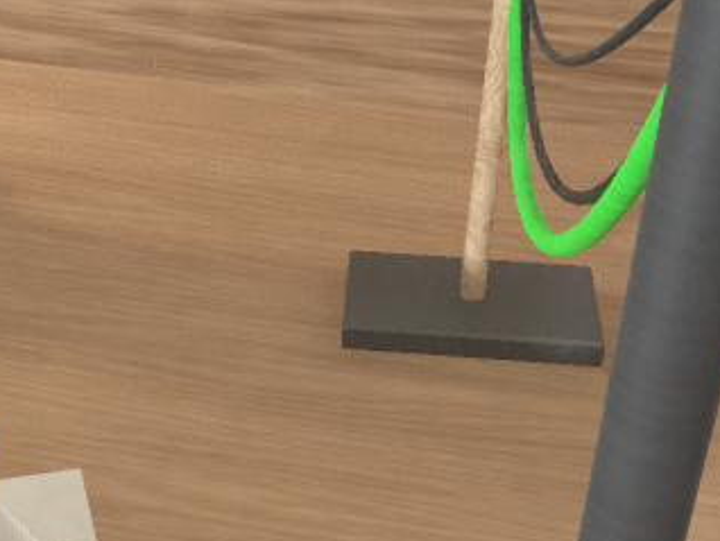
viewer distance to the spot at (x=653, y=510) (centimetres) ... 26.5
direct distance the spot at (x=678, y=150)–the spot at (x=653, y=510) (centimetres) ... 7.1
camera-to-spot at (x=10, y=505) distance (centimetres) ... 51.5
